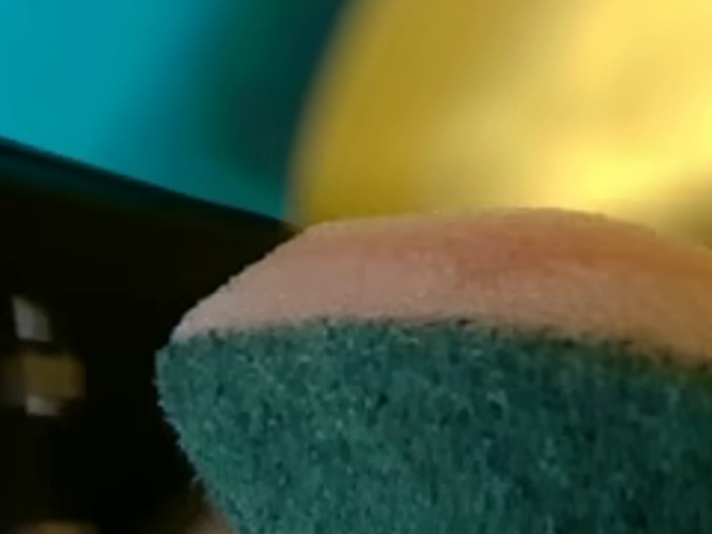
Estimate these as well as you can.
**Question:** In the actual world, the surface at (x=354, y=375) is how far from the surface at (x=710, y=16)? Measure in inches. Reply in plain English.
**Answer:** A straight line from the surface at (x=354, y=375) to the surface at (x=710, y=16) would be 3.0 inches long.

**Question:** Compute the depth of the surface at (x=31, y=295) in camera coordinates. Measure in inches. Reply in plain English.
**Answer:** The estimated depth of the surface at (x=31, y=295) from the camera is 4.1 inches.

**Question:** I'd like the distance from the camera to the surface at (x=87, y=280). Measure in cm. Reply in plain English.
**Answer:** The distance between the lens and the surface at (x=87, y=280) is 11.0 centimetres.

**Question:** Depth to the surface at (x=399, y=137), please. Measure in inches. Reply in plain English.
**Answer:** The estimated depth of the surface at (x=399, y=137) from the camera is 6.1 inches.

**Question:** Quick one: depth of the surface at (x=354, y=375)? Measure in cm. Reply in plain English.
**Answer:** Seen from the camera, the surface at (x=354, y=375) lies at a depth of 7.1 centimetres.

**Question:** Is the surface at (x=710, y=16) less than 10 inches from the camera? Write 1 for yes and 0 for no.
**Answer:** 1

